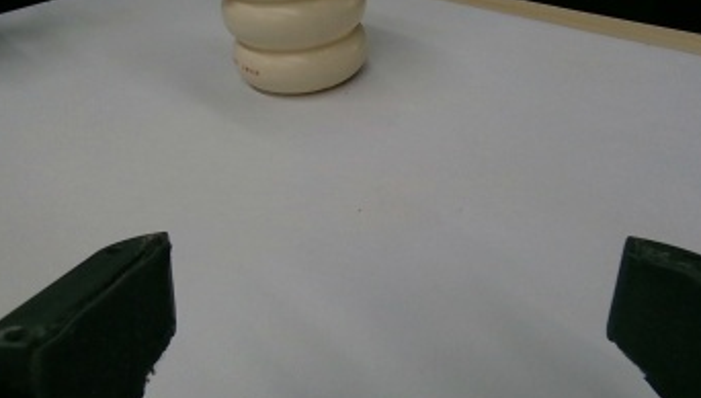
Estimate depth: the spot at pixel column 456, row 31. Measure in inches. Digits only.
15
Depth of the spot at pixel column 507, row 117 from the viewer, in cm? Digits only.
29
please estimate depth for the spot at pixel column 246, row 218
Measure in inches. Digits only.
9
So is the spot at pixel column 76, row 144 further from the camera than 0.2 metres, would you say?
yes
